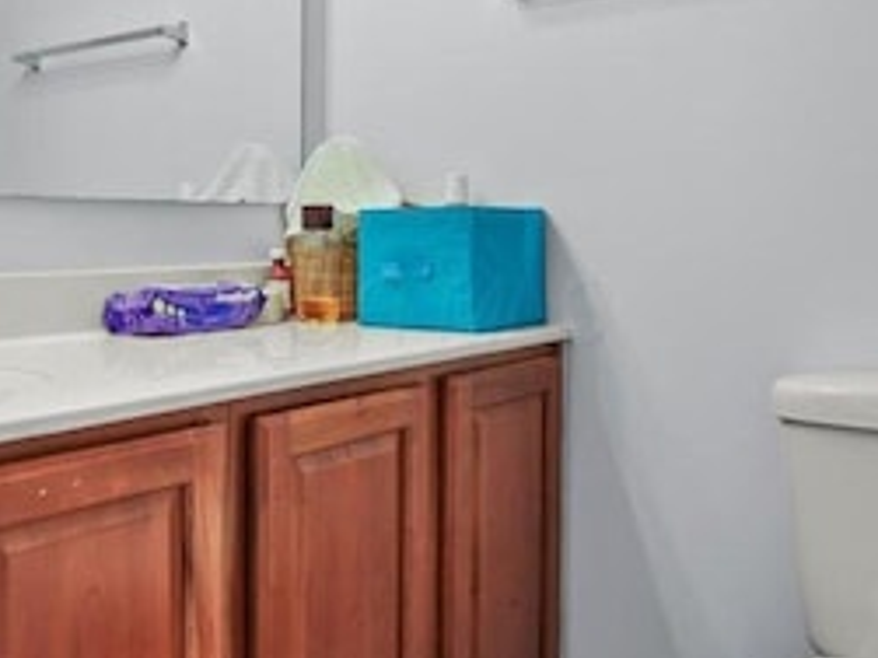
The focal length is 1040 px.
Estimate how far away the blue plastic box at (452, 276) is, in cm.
169.5
